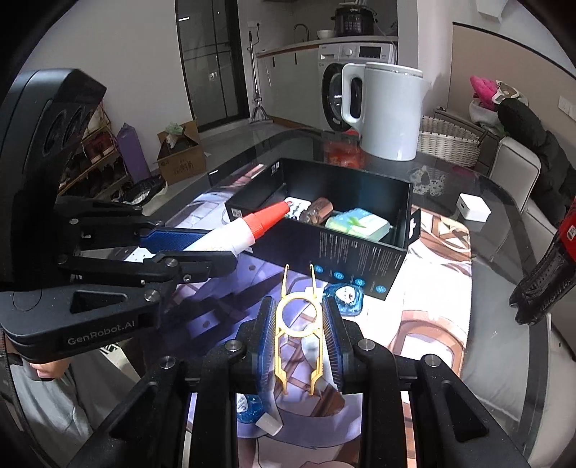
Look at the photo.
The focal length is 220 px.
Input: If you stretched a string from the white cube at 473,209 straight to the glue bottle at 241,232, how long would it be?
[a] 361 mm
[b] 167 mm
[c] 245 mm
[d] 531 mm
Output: a
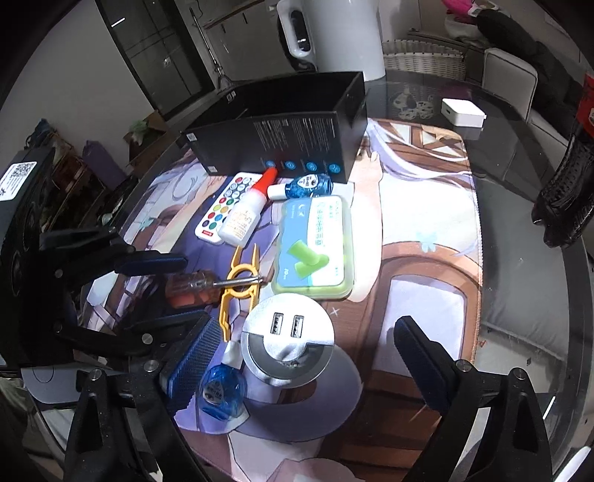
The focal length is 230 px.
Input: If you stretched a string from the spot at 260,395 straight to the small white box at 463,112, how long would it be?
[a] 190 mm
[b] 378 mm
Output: b
